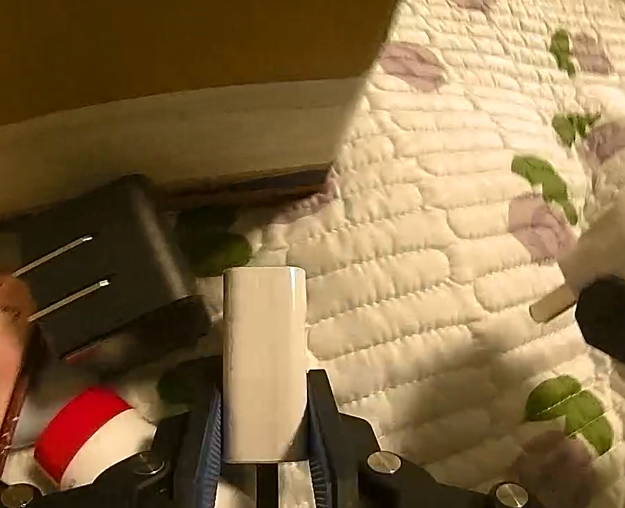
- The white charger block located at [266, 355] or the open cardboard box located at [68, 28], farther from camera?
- the white charger block
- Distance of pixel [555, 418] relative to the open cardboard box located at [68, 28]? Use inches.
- 7.5 inches
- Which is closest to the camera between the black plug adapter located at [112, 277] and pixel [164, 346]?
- the black plug adapter located at [112, 277]
